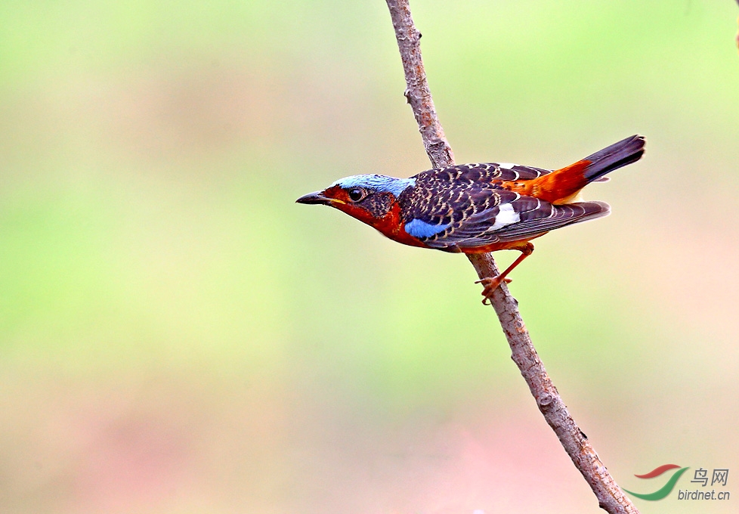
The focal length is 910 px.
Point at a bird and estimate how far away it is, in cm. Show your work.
Pixel: (477, 204)
Edge pixels: (296, 201), (641, 156)
Size in the image = √((641 − 296)² + (201 − 156)²) = 348 px
Physical size ≈ 17.5 cm
Depth = focal length × physical size ÷ size in the image = 910 × 17.5 ÷ 348 = 45.8 cm
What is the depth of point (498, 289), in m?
0.460
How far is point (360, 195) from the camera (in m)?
0.461
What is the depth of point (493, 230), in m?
0.449
